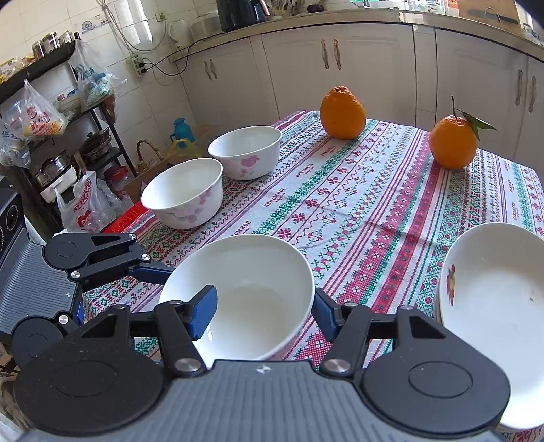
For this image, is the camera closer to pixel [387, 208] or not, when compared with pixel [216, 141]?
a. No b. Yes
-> b.
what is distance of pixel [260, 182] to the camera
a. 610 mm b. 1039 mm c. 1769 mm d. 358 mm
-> d.
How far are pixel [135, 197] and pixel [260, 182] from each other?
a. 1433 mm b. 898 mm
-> b.
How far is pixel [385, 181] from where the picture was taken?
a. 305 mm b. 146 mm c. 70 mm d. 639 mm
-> a.
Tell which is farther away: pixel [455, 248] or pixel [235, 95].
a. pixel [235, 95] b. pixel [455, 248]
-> a.
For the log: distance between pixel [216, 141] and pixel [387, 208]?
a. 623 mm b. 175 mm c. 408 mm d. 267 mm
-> d.
